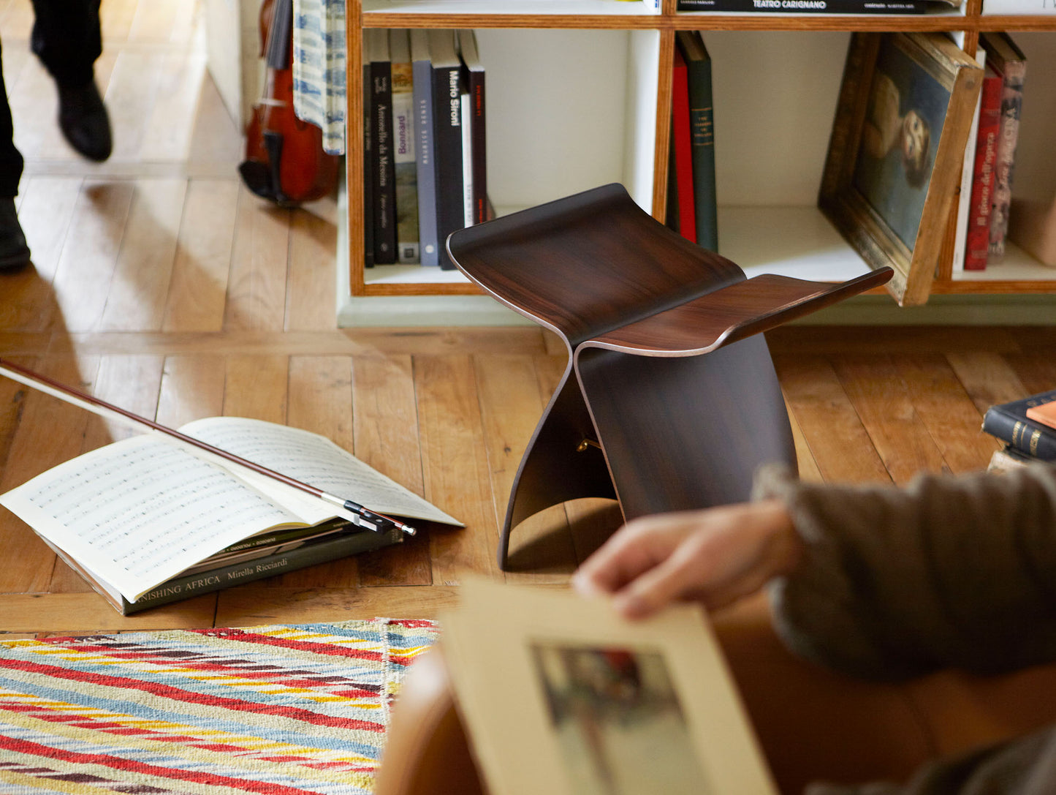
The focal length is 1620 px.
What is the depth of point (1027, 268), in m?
1.995
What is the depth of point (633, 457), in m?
1.447
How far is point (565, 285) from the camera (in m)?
1.509
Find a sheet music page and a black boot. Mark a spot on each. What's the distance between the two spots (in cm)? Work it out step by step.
Sheet music page: pixel (310, 463), depth ≈ 164.1 cm
Black boot: pixel (85, 121), depth ≈ 232.0 cm
Gap across the image ≈ 62.2 cm
Depth gap = 232.0 − 164.1 = 67.9 cm
Total distance = √(gap across the image² + depth gap²) = √(62.2² + 67.9²) = 92.1 cm
